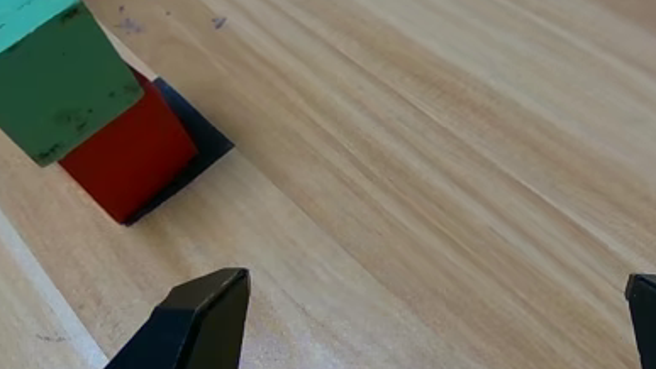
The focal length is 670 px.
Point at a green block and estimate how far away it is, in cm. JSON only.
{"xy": [9, 29], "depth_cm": 18.2}
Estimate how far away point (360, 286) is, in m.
0.22
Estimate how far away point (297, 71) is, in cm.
27.1
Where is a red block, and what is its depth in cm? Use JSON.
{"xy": [138, 153], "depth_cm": 23.3}
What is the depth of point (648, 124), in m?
0.23
